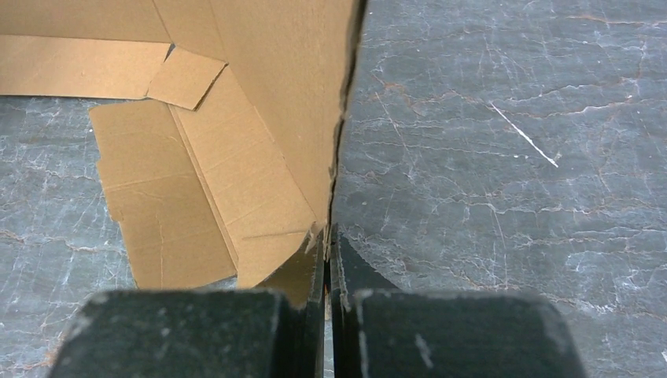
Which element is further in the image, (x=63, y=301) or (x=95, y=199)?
(x=95, y=199)

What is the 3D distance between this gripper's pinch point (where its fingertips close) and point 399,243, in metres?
0.092

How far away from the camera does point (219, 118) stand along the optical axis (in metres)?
0.279

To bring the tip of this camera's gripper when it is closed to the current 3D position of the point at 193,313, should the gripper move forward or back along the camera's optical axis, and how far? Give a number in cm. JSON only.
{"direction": "back", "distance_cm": 11.7}

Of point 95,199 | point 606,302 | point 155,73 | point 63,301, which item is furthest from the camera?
point 155,73

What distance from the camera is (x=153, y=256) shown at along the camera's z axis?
23.8cm

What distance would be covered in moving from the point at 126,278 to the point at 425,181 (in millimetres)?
221

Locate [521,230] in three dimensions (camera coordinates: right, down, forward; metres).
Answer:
(0.125, 0.026, 0.223)

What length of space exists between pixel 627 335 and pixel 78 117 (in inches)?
17.05

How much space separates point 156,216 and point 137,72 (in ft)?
0.483

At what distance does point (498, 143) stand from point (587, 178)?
6.2 centimetres

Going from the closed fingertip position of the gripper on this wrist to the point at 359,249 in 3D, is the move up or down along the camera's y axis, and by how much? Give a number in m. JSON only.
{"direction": "down", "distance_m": 0.023}

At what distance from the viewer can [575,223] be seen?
0.221m

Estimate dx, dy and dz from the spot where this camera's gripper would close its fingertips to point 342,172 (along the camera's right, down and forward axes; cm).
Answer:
(0.9, -3.0, 10.2)

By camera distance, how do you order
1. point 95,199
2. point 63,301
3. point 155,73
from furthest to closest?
1. point 155,73
2. point 95,199
3. point 63,301

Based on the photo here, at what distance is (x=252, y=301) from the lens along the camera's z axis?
33 mm

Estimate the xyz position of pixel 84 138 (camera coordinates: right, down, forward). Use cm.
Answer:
(-21.1, -4.4, 28.8)

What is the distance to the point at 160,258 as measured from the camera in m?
0.237

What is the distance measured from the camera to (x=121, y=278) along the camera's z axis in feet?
0.772

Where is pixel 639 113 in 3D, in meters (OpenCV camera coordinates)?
(0.227, -0.057, 0.248)

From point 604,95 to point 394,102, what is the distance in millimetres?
159

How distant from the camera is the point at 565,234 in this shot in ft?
0.718

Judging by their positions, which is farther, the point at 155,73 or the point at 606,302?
the point at 155,73

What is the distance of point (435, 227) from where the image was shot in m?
0.229

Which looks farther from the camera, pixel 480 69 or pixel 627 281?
pixel 480 69

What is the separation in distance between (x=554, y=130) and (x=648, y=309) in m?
0.127

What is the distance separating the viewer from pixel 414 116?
0.871 ft
